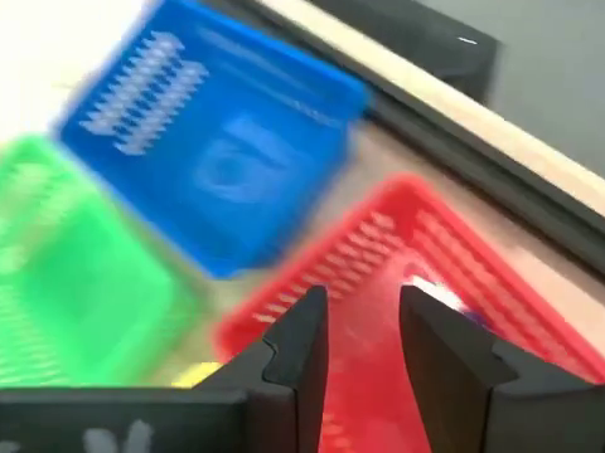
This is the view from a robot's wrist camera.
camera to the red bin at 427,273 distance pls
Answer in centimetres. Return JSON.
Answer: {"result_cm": 20.8}
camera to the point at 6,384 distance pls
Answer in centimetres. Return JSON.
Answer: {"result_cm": 21.9}
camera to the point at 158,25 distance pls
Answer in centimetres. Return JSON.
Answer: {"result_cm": 25.2}
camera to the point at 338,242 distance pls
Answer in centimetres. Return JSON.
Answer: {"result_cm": 17.6}
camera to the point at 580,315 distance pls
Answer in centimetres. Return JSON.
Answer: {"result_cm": 18.2}
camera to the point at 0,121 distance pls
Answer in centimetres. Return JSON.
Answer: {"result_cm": 34.9}
